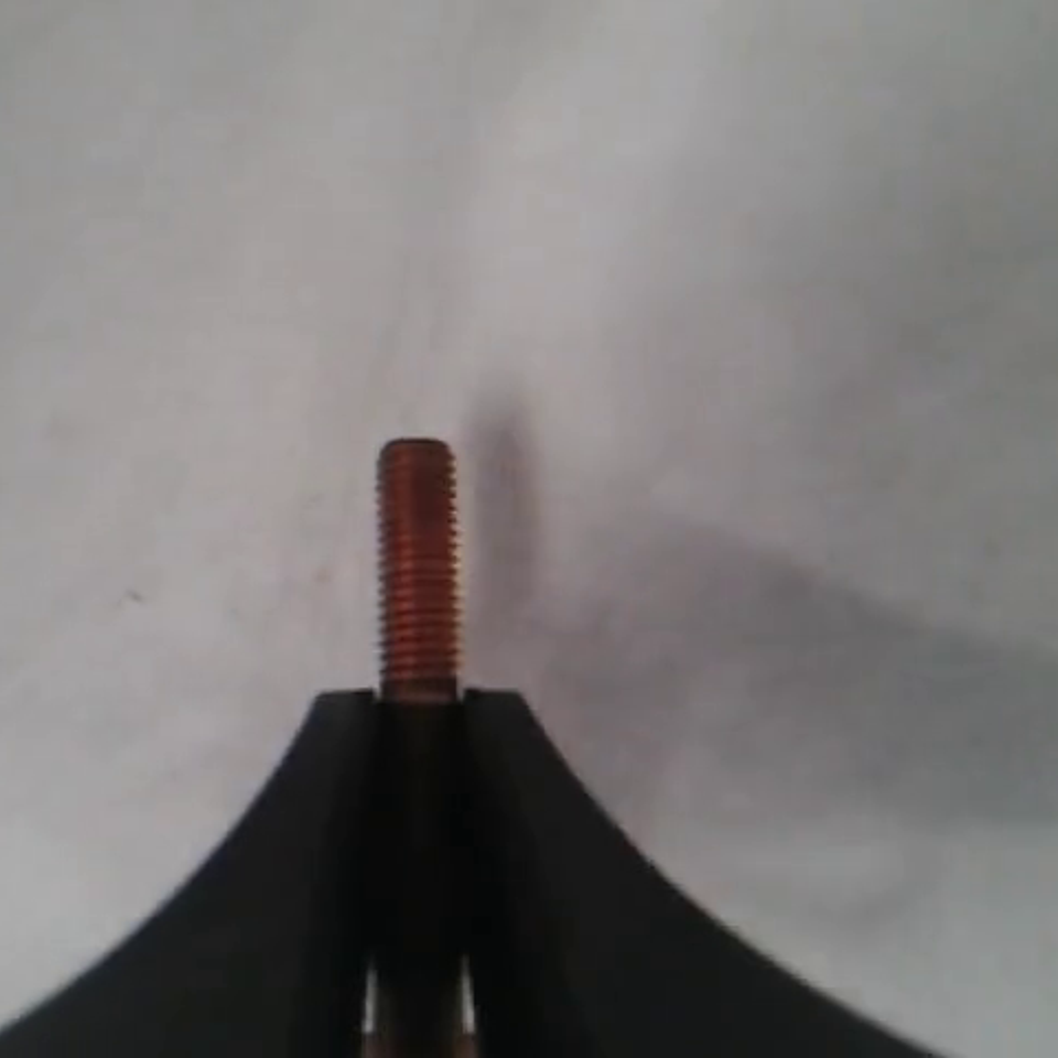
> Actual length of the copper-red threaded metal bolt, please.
29 millimeters
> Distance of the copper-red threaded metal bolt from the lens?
117 millimeters
